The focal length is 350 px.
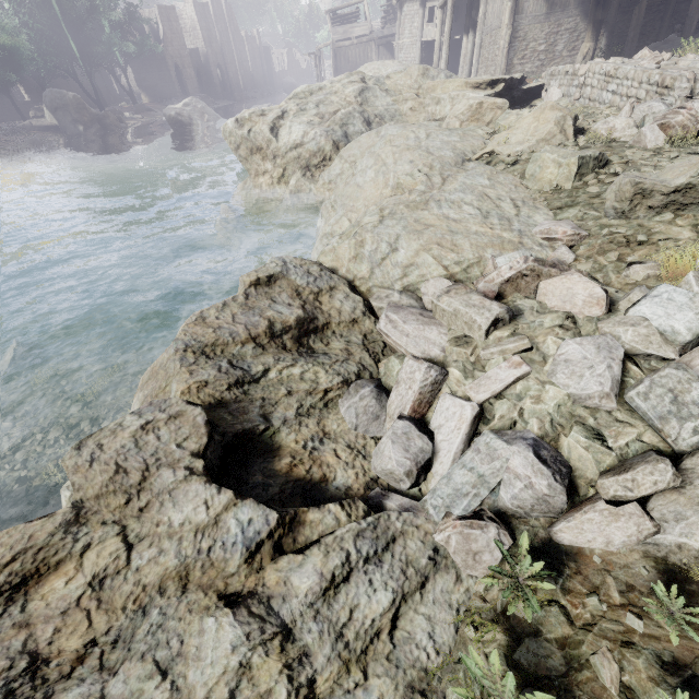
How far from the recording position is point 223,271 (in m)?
10.5

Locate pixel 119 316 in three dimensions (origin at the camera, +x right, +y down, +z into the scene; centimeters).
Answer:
(-495, -72, 752)

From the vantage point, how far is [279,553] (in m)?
2.17

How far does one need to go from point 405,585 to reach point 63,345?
7.63m

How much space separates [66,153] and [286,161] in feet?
84.3

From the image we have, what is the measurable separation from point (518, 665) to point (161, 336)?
7.37 meters

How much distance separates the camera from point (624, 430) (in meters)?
2.23

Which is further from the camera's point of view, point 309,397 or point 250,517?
point 309,397

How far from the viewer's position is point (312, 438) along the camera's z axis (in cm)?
285

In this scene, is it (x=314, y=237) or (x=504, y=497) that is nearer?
(x=504, y=497)

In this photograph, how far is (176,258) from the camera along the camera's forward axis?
35.7ft

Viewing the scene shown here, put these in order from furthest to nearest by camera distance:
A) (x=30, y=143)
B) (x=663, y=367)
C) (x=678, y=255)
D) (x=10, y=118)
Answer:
(x=10, y=118)
(x=30, y=143)
(x=678, y=255)
(x=663, y=367)

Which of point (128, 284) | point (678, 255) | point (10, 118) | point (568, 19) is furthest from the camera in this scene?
point (10, 118)

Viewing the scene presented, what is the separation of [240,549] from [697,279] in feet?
11.8

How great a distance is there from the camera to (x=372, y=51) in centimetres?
4244

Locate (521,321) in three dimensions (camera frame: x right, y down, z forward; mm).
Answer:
(1464, -237, 2975)

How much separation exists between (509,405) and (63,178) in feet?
88.6

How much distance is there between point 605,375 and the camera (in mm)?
2314

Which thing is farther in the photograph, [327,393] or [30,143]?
[30,143]

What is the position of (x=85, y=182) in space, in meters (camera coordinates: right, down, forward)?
(-14.86, -9.38, 19.69)

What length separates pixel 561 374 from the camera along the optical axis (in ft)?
8.17

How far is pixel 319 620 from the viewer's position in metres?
1.89

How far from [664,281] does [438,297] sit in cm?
191
